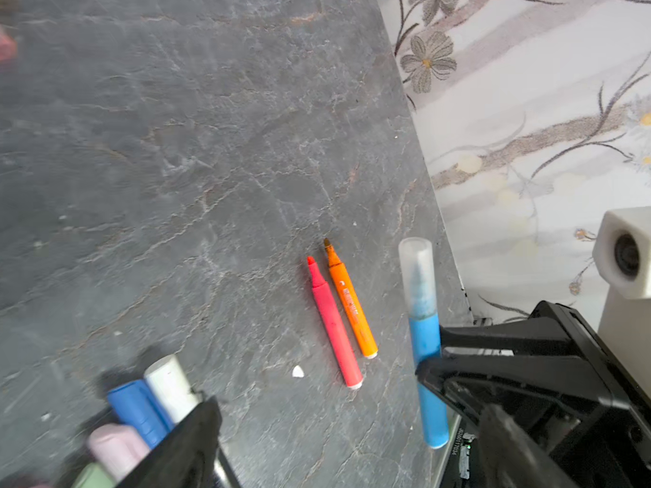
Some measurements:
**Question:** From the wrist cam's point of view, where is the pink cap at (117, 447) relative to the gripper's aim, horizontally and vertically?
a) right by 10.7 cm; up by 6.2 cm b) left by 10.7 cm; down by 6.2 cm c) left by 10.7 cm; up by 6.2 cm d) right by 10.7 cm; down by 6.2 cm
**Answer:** b

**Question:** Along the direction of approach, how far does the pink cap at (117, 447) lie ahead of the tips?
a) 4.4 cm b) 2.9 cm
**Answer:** b

